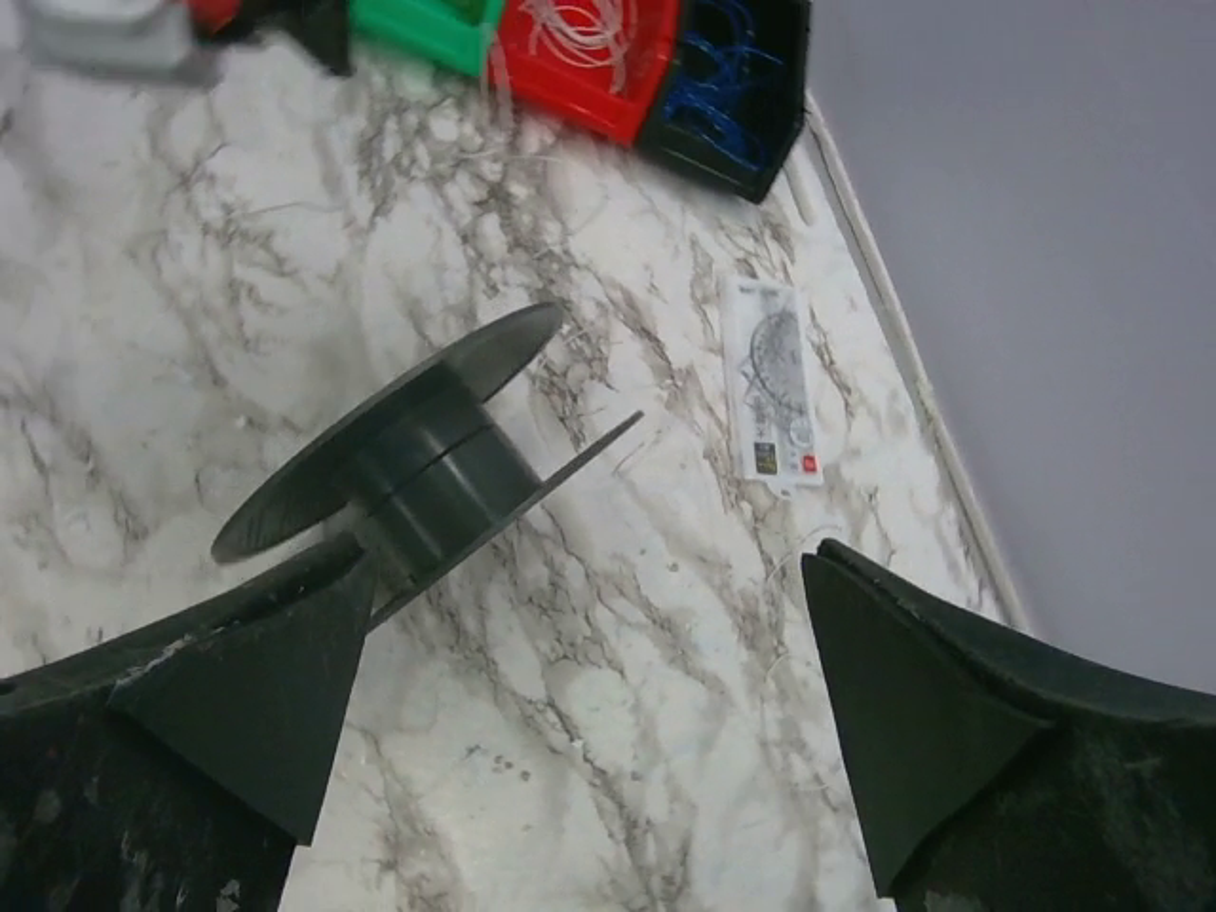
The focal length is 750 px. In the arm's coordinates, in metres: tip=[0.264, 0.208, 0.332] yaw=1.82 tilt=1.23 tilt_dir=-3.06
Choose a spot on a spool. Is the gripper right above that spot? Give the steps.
Spool: pixel (428, 479)
Spot straight below the gripper: (374, 659)
Offset right in the picture ≈ 0.000 m
Offset up in the picture ≈ 0.069 m
Picture right, in the arm's axes = (cos(yaw), sin(yaw)) = (cos(1.82), sin(1.82)) = (-0.247, 0.969)
Picture up, in the arm's axes = (-sin(yaw), cos(yaw)) = (-0.969, -0.247)
Move = offset right * picture right + offset up * picture up = 0.000 * (-0.247, 0.969) + 0.069 * (-0.969, -0.247) = (-0.067, -0.017) m
New position = tip + move = (0.264, 0.208) + (-0.067, -0.017) = (0.197, 0.191) m
Distance to move = sqrt((-0.067)^2 + (-0.017)^2) = 0.069 m
Lined up (within 0.02 m)? 0.069 >= 0.02, so no
